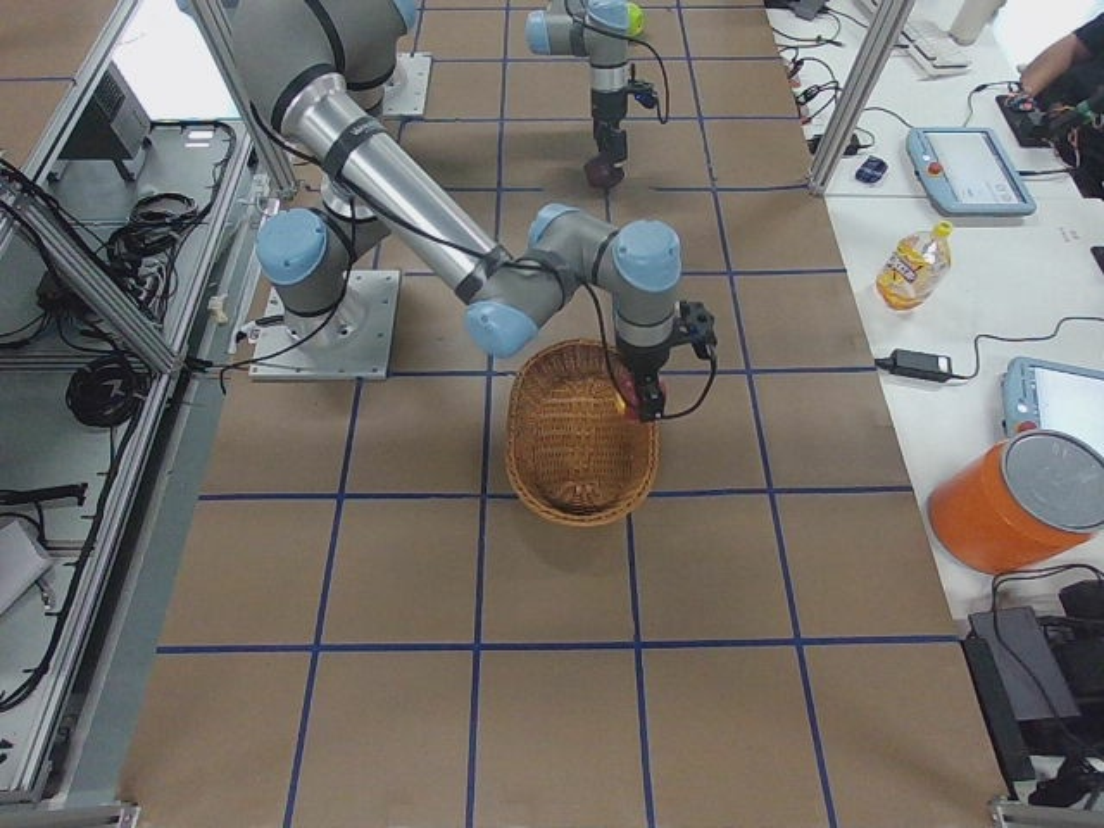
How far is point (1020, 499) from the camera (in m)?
0.919
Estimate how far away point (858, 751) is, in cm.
87.0
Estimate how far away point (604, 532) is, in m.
1.029
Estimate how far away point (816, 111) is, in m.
1.628
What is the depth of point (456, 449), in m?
1.105
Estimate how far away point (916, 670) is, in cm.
92.2
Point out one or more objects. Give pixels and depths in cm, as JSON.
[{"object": "orange round container", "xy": [1025, 501], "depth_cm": 91.5}, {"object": "aluminium frame post", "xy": [847, 126], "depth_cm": 126.2}, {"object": "orange drink bottle", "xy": [918, 263], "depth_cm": 124.6}, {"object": "dark blue checkered pouch", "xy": [871, 169], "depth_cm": 152.2}, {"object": "black power adapter", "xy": [932, 366], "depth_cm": 124.8}]
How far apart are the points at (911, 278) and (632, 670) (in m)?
0.950
